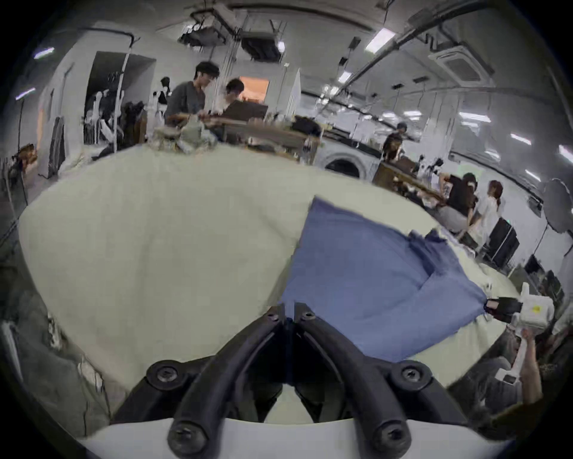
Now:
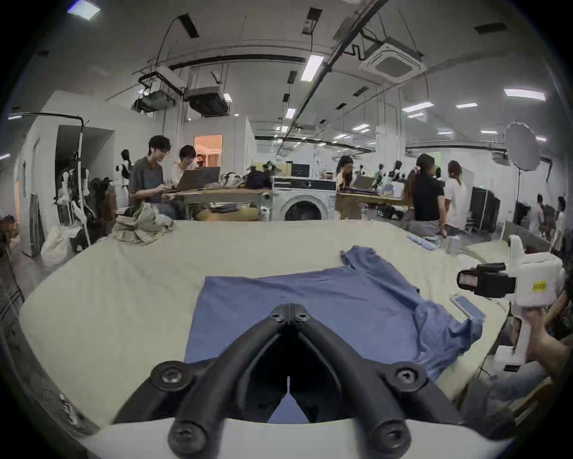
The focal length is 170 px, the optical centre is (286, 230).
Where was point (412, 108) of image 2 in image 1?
[468, 115]
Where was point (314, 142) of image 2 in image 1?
[360, 112]
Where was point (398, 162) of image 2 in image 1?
[440, 160]
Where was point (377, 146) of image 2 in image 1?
[423, 137]
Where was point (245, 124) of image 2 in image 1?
[295, 75]
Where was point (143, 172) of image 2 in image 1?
[186, 93]
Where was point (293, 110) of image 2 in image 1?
[347, 75]
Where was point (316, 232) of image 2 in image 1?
[359, 189]
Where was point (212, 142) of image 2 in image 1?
[256, 86]
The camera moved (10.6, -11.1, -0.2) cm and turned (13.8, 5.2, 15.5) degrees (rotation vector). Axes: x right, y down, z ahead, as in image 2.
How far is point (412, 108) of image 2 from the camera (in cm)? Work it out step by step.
Match in image 1: (468, 115)
Lens distortion: too large to triangulate
Depth by eye ≈ 323.9 cm
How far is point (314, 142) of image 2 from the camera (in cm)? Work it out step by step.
Match in image 1: (360, 112)
Lens distortion: too large to triangulate
Depth by eye ≈ 768.3 cm
